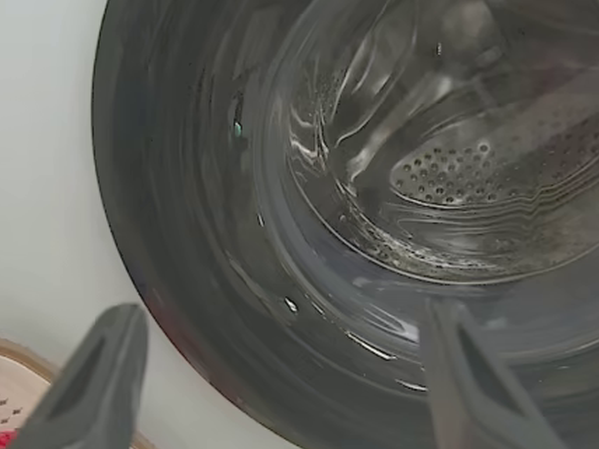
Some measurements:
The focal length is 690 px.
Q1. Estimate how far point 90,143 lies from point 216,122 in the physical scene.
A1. 101 mm or so.

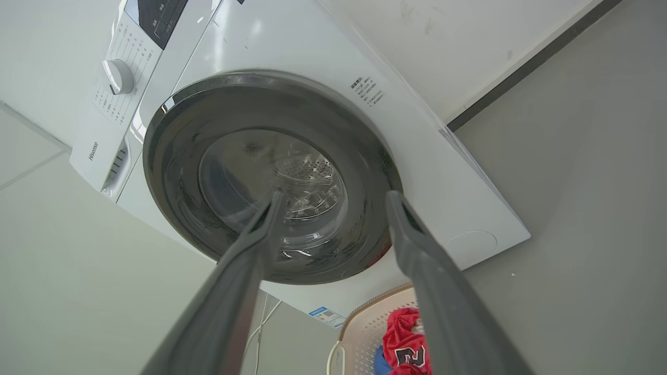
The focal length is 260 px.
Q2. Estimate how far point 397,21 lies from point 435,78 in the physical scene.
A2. 235 mm or so.

